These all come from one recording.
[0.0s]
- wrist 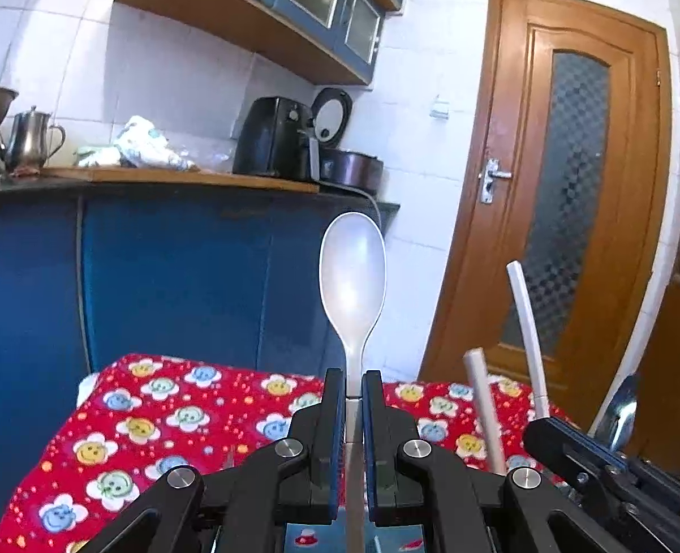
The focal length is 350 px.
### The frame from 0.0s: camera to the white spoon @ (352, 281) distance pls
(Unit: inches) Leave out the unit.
5.5

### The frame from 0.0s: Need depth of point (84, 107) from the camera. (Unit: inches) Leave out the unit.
27.0

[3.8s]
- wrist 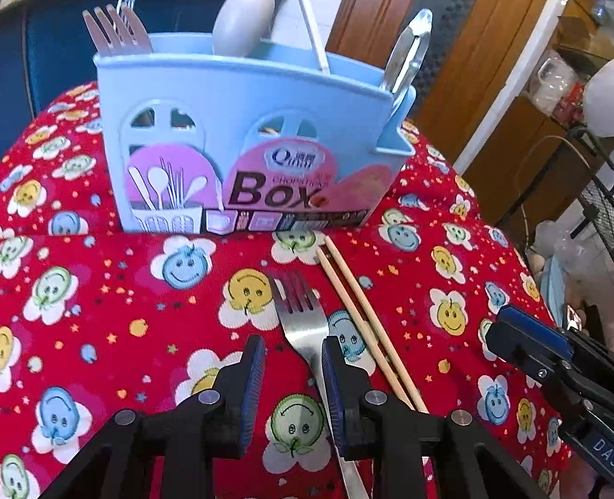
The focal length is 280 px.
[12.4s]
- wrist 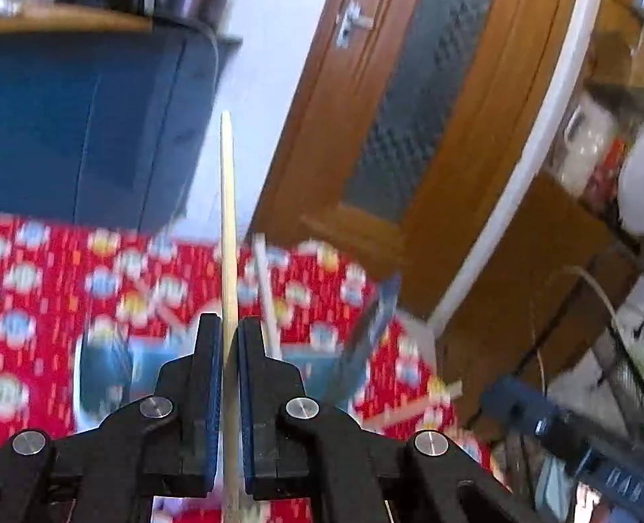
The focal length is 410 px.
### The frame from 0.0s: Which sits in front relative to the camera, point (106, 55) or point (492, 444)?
point (492, 444)

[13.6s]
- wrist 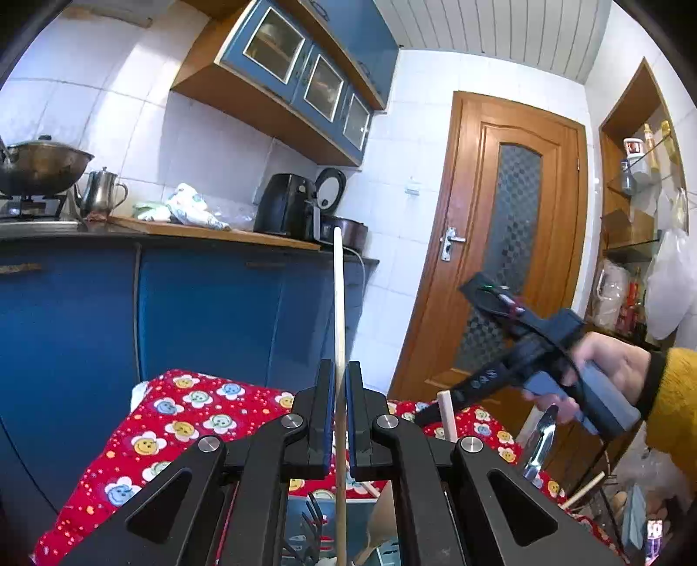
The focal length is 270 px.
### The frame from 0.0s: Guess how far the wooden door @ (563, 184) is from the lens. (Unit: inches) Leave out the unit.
44.2

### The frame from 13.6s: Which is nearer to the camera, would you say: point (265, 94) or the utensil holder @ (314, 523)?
utensil holder @ (314, 523)

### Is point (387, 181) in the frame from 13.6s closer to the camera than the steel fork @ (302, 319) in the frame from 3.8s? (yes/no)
no

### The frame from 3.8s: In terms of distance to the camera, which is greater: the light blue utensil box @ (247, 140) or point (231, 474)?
light blue utensil box @ (247, 140)

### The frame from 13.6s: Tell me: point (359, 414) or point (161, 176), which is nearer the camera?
point (359, 414)

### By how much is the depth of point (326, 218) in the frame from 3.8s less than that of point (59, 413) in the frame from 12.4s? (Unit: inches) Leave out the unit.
2.3

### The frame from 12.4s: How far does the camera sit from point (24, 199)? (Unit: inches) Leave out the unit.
25.6

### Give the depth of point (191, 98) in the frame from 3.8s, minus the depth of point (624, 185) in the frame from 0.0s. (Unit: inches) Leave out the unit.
-35.3

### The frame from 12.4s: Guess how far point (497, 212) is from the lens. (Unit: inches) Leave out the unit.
58.8

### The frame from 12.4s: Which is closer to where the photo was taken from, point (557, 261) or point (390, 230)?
point (557, 261)

